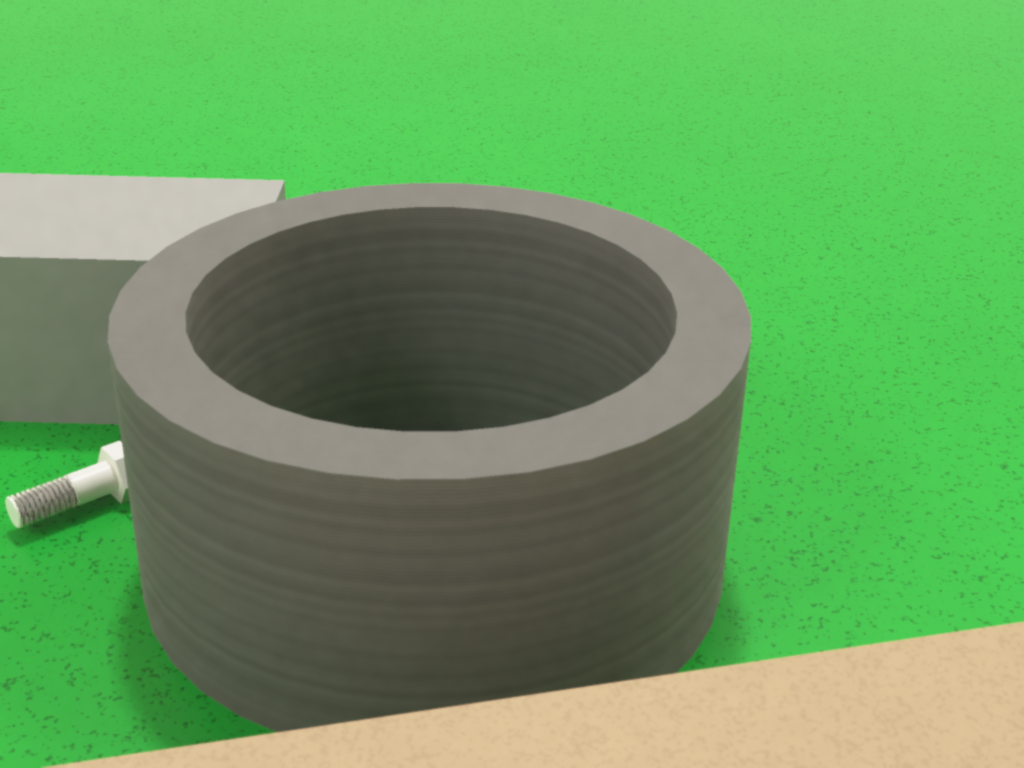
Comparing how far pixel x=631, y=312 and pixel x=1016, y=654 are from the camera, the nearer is pixel x=1016, y=654.
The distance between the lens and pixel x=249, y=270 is 24 cm.
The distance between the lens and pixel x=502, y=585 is 19 cm.
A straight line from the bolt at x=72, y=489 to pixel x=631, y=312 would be 10 cm long.
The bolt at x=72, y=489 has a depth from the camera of 25 cm.
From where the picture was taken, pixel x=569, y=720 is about 16 cm away.
